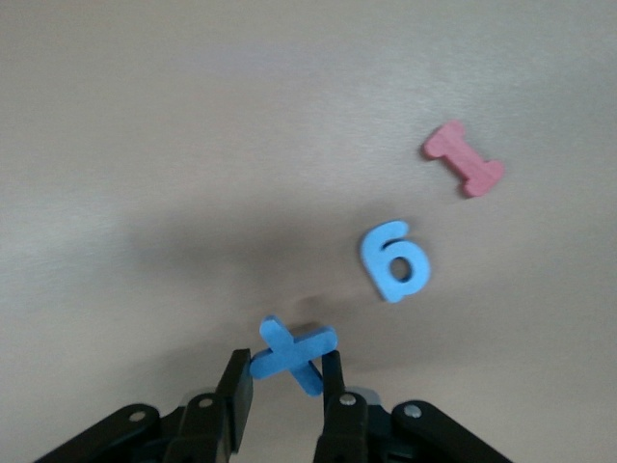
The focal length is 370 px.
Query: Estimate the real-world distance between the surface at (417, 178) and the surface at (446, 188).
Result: 1.3 cm.
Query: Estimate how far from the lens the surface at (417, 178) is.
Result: 16.0 cm.
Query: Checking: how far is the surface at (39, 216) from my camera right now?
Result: 16.9 cm.
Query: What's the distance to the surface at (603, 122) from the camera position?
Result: 15.4 cm.
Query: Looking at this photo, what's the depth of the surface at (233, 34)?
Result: 15.5 cm.
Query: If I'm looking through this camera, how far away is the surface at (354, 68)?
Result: 15.5 cm.
